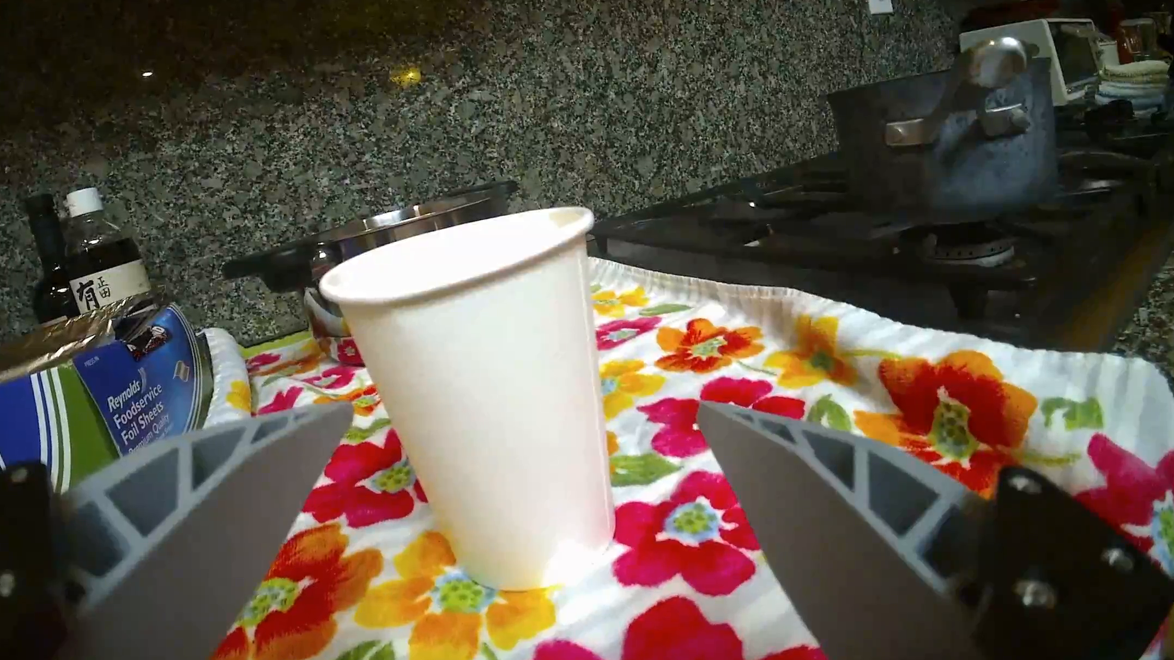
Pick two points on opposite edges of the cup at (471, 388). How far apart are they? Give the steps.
True size ~ 12.5 cm
Edge pixels: (454, 227), (494, 587)
Size in pixels = sqrt((494 - 454)**2 + (587 - 227)**2) = 362 px
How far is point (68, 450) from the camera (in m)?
0.219
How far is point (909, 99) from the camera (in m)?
0.296
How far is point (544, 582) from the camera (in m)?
0.159
